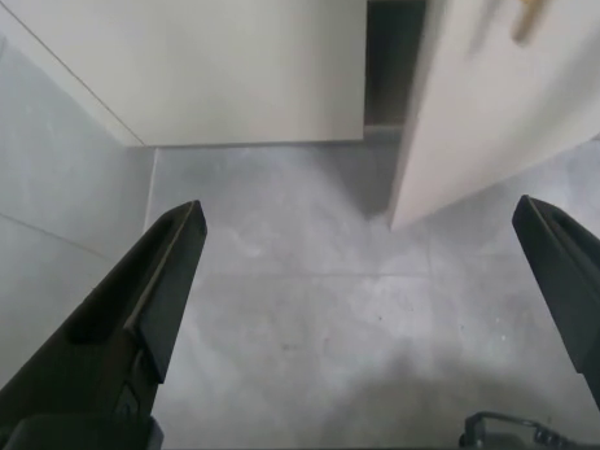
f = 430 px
[INFO] measured depth of point <526, 370>: 682mm
[INFO] Euclidean distance point <316, 202> to point <495, 236>: 336mm
[INFO] camera-to-point <316, 202> distance: 813mm
